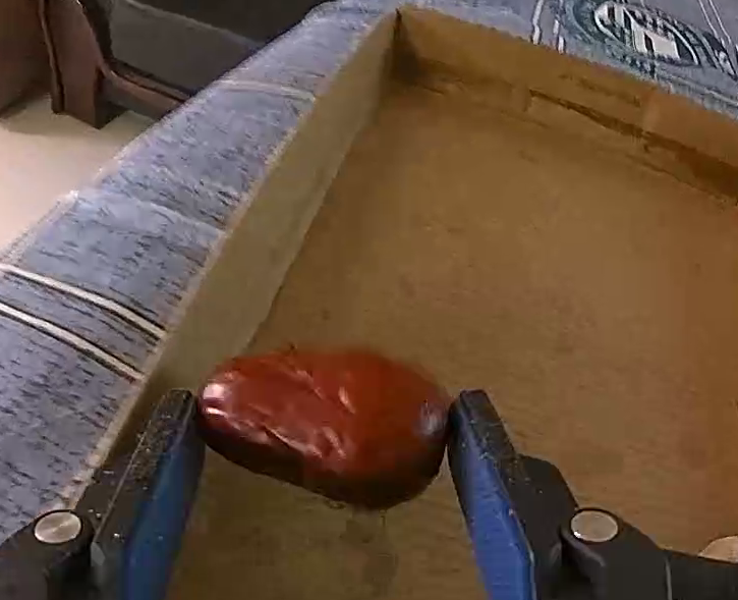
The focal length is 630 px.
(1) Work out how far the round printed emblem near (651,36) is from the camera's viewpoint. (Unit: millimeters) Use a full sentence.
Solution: From the lens, the round printed emblem near (651,36) is about 393 mm away.
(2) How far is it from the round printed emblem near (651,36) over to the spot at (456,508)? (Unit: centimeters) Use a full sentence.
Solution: The direct distance between the round printed emblem near (651,36) and the spot at (456,508) works out to 38.6 cm.
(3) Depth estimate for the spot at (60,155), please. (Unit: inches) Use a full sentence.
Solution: Measured from the camera, the spot at (60,155) is 49.7 in away.
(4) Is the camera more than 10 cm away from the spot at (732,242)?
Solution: yep
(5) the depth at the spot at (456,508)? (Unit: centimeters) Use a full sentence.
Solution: Along the camera's viewing axis, the spot at (456,508) is 15.3 cm out.
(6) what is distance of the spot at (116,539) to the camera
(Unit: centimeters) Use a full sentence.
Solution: In this image, the depth of the spot at (116,539) is roughly 7.8 cm.
